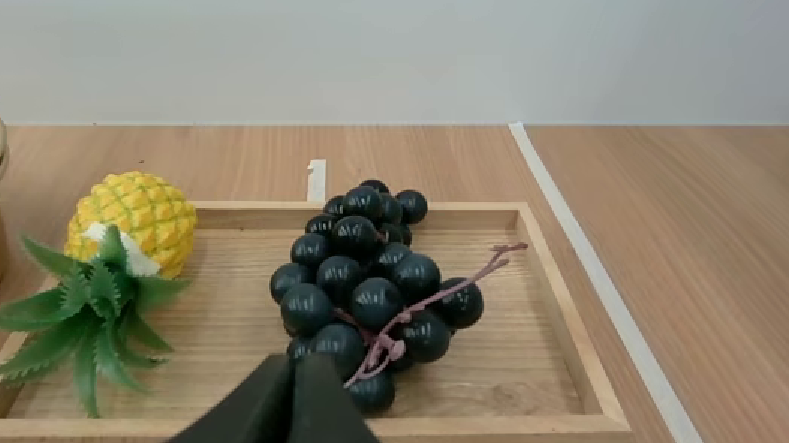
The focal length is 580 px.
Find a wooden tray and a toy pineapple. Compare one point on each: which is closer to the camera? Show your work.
Wooden tray: pixel (541, 442), depth ≈ 22.6 cm
Toy pineapple: pixel (132, 222), depth ≈ 26.5 cm
Compare the depths: 22.6 < 26.5
Answer: wooden tray
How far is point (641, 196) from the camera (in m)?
0.403
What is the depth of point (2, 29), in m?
0.430
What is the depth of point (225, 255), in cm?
32.9
